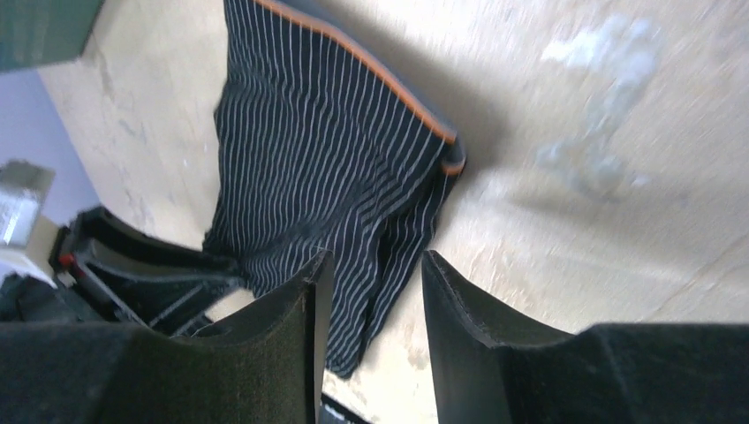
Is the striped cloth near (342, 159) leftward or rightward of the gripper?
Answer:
left
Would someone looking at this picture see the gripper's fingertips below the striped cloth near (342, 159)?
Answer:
yes
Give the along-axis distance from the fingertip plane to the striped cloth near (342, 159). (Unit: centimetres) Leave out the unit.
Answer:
6.4
